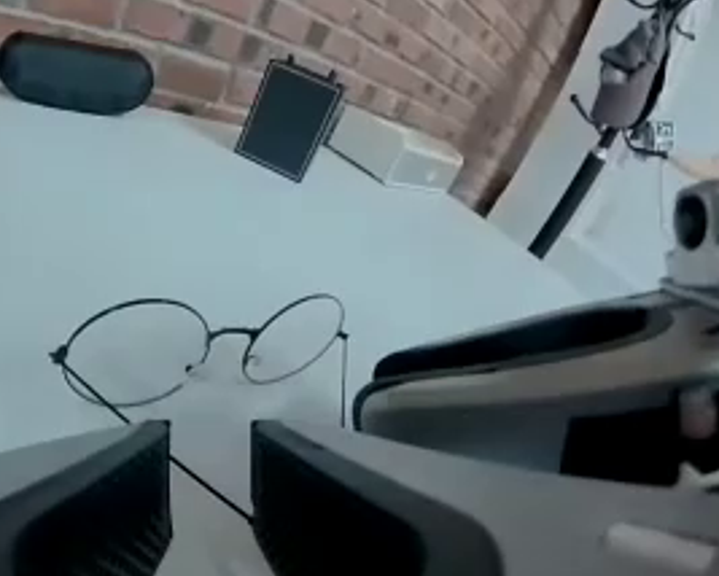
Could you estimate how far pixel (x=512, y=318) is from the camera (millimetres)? 454 mm
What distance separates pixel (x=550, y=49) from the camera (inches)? 45.9 in
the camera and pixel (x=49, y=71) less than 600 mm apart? yep
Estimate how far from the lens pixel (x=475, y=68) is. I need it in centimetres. 93.8 cm
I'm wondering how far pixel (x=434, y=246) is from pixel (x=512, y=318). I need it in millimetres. 127 mm
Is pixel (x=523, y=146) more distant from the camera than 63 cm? yep
